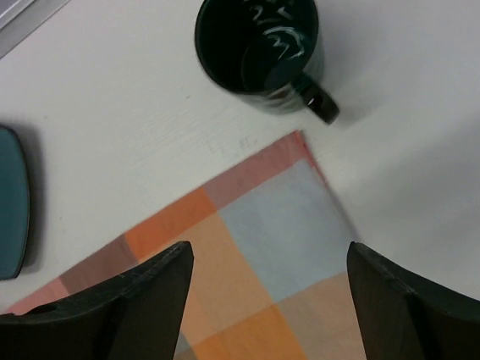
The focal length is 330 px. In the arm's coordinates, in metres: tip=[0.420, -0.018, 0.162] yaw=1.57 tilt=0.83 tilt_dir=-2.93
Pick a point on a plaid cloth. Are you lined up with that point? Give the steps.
Plaid cloth: pixel (269, 336)
Where the gripper would land if lowered straight down: (311, 215)
Error right in the image: about -0.041 m
Error up in the image: about -0.117 m
Image right, in the arm's axes = (cos(yaw), sin(yaw)) = (cos(1.57), sin(1.57)) = (0.001, 1.000)
Image up, in the arm's axes = (-sin(yaw), cos(yaw)) = (-1.000, 0.001)
Move = error right * image right + error up * image up = -0.041 * (0.001, 1.000) + (-0.117) * (-1.000, 0.001) = (0.117, -0.041) m
Target = tip + move = (0.420, -0.018) + (0.117, -0.041) = (0.537, -0.059) m
Distance to move = sqrt(0.117^2 + (-0.041)^2) = 0.124 m
Lined up (within 0.02 m)? 0.124 >= 0.02, so no
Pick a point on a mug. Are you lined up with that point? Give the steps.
Mug: pixel (258, 47)
Where the gripper would land if lowered straight down: (311, 215)
Error right in the image: about -0.047 m
Error up in the image: about 0.154 m
Image right, in the arm's axes = (cos(yaw), sin(yaw)) = (cos(1.57), sin(1.57)) = (0.001, 1.000)
Image up, in the arm's axes = (-sin(yaw), cos(yaw)) = (-1.000, 0.001)
Move = error right * image right + error up * image up = -0.047 * (0.001, 1.000) + 0.154 * (-1.000, 0.001) = (-0.154, -0.047) m
Target = tip + move = (0.420, -0.018) + (-0.154, -0.047) = (0.266, -0.065) m
Distance to move = sqrt((-0.154)^2 + (-0.047)^2) = 0.161 m
Lined up (within 0.02 m)? 0.161 >= 0.02, so no
